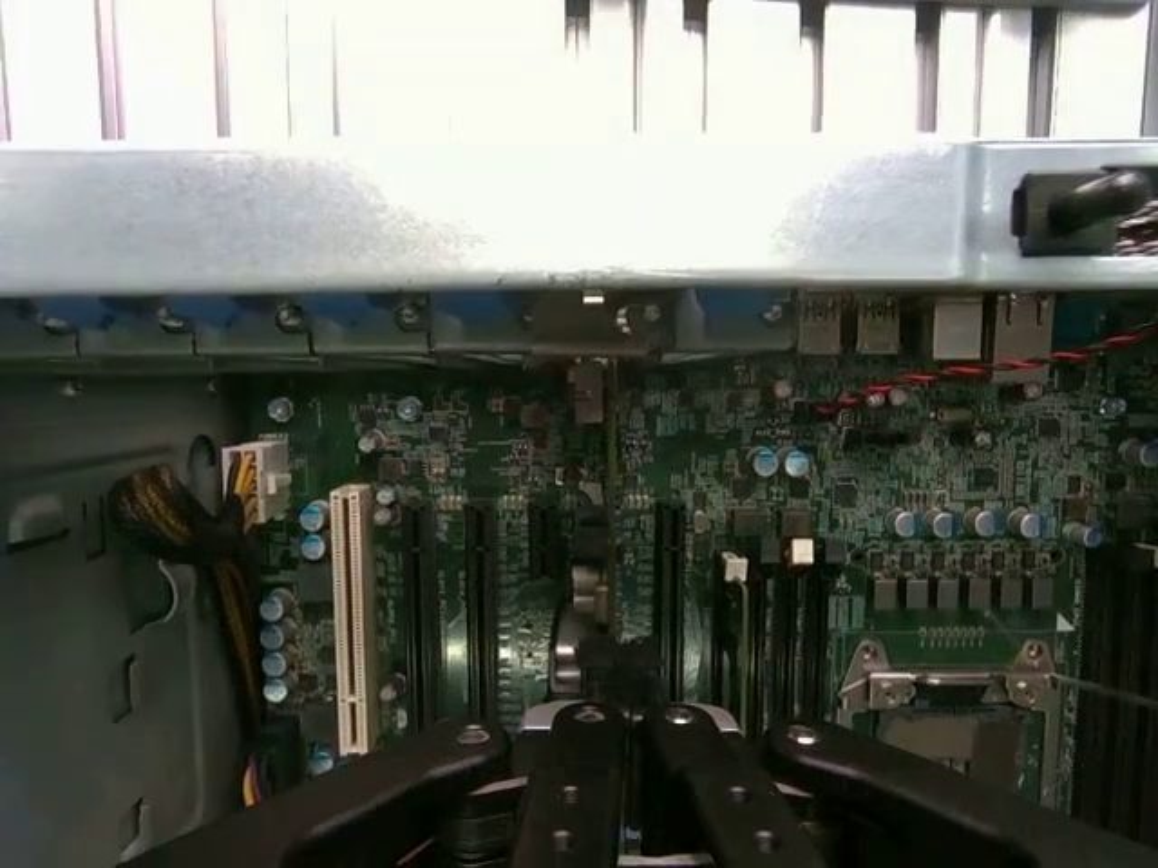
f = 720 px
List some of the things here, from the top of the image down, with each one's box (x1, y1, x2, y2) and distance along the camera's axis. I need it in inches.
- green motherboard: [235, 351, 1158, 807], 9.2 in
- black cable bundle: [109, 465, 264, 738], 6.5 in

